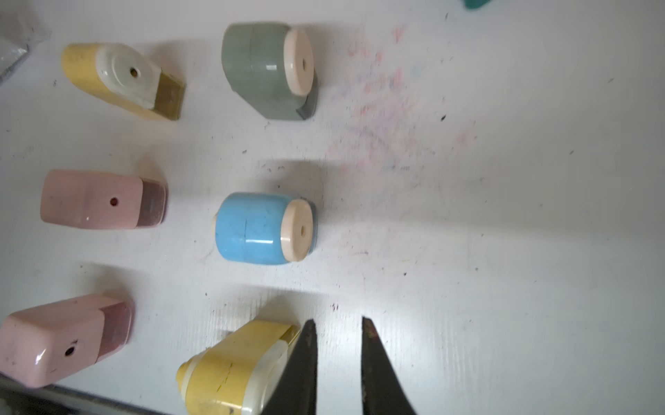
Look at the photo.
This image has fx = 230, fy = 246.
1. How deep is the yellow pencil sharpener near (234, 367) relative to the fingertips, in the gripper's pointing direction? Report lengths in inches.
around 1.8 in
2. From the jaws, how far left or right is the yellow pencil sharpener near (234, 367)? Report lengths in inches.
left: 3.1 in
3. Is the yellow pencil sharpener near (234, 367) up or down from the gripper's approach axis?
down
